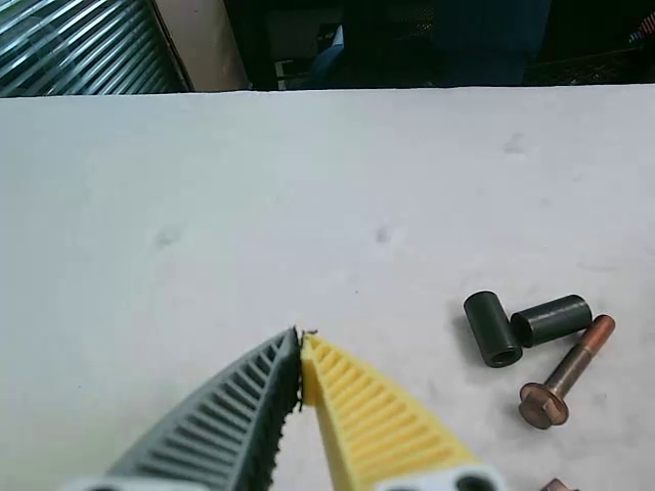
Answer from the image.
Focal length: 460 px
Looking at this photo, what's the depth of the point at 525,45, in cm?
around 45.8 cm
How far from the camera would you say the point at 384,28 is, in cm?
around 58.2 cm
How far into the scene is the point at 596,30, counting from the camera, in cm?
around 61.4 cm
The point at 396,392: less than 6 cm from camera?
nope
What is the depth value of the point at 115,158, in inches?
around 15.1 in
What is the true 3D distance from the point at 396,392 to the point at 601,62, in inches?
around 28.8 in
